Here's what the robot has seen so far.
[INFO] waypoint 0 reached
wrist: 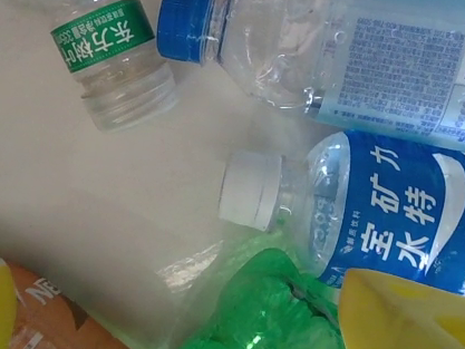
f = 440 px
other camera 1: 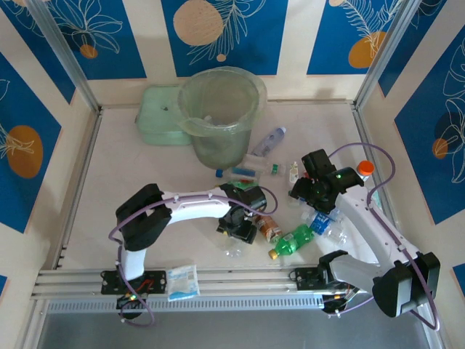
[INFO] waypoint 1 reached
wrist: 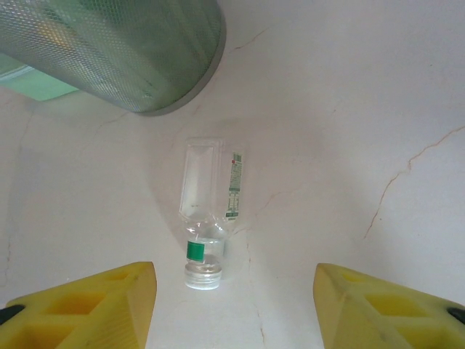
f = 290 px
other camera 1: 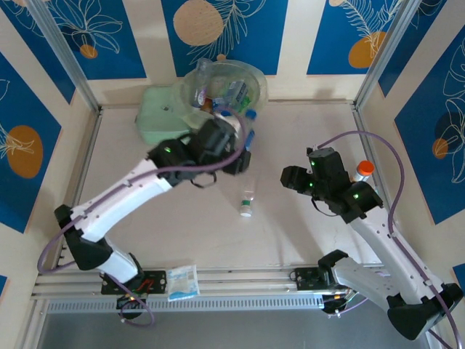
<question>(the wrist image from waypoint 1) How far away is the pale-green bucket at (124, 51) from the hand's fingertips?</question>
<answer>~27 cm</answer>
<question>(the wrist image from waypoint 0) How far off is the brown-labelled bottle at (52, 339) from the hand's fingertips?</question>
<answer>~13 cm</answer>
